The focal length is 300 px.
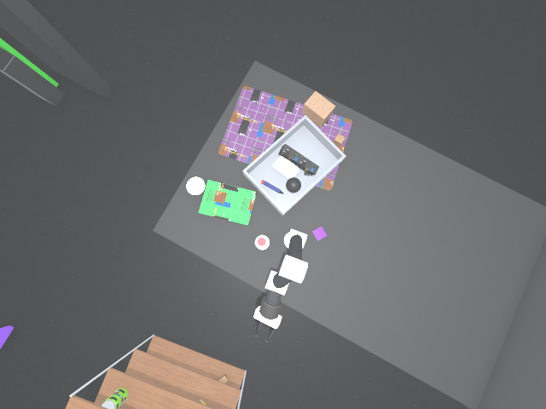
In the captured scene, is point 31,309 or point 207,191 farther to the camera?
point 31,309

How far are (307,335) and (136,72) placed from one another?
2241 mm

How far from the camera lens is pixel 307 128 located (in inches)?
55.26

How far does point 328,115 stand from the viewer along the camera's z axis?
1347mm

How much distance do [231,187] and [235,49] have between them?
1.423 meters

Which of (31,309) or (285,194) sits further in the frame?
(31,309)

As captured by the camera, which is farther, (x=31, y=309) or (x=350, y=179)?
(x=31, y=309)

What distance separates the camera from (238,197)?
4.418 feet

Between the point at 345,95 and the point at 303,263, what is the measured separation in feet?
5.740

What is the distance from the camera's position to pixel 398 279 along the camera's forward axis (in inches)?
51.81

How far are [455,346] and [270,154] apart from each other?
3.793 feet

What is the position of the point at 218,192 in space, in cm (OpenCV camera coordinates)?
(-24.4, -5.2, 134.9)

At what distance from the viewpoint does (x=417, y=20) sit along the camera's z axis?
91.01 inches

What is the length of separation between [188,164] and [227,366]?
137.2 cm

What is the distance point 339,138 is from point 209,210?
67.2 cm

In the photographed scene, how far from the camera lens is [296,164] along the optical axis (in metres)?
1.297

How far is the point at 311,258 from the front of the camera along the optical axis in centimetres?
132.6

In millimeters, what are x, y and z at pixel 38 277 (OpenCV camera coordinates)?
(-1565, 487, 2001)

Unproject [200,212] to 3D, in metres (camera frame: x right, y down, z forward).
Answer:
(-0.325, 0.036, 1.335)

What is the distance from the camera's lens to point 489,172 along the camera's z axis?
213.6 cm

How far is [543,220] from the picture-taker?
1.360 meters
